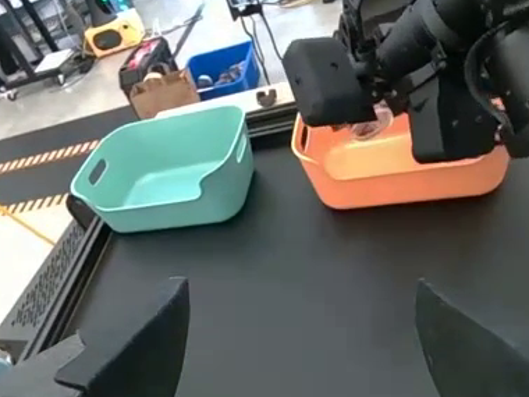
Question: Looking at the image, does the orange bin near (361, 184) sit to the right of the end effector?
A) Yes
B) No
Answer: A

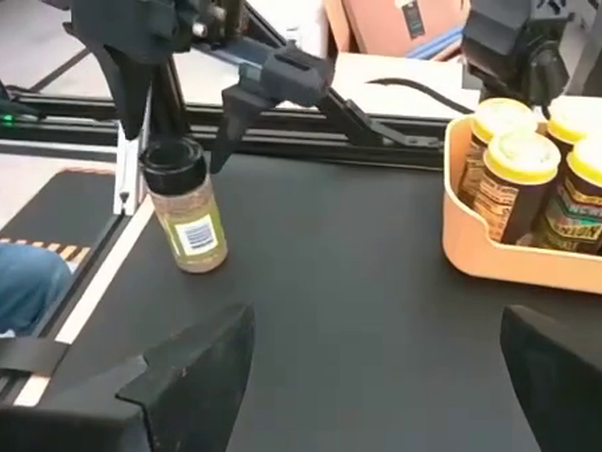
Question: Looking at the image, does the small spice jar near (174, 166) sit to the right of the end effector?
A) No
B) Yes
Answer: A

